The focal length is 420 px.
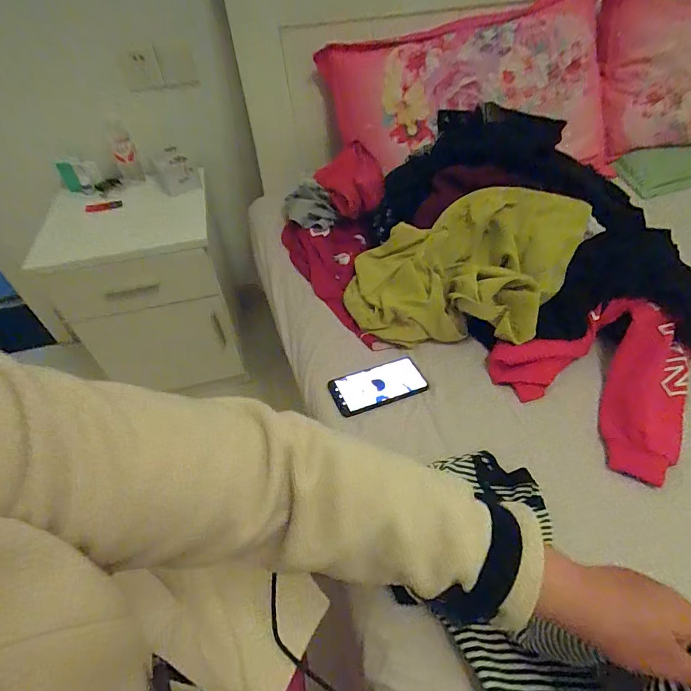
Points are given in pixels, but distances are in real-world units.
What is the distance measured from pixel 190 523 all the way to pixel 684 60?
1.547 m

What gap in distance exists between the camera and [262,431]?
25.9 cm

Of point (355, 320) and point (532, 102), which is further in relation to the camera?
point (532, 102)

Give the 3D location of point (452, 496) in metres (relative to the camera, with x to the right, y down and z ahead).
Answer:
(0.071, 0.101, 0.277)

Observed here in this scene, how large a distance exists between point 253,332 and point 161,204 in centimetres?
44.9

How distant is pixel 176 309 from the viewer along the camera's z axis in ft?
3.360

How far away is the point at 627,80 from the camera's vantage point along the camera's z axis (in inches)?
42.63

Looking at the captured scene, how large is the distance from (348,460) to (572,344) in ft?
1.927

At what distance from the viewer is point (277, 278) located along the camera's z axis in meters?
0.950

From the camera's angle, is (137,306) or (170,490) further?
(137,306)

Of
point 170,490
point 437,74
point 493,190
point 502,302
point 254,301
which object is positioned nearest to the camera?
point 170,490

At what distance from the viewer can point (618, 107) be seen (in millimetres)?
1115

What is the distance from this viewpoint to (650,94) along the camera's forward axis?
108.6cm

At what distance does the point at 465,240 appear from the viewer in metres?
0.780

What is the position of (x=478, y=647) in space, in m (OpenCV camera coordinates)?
(0.143, 0.324, 0.447)

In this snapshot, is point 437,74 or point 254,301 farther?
point 254,301

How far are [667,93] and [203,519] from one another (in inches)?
57.05

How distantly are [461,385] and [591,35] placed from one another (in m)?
0.960

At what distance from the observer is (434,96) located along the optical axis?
37.37 inches

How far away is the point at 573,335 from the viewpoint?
0.711 metres

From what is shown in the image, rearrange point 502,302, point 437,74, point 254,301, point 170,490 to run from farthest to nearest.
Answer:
point 254,301 → point 437,74 → point 502,302 → point 170,490

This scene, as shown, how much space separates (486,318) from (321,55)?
2.289 ft

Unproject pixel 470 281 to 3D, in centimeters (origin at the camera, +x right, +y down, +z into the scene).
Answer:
(21.9, -11.2, 73.2)
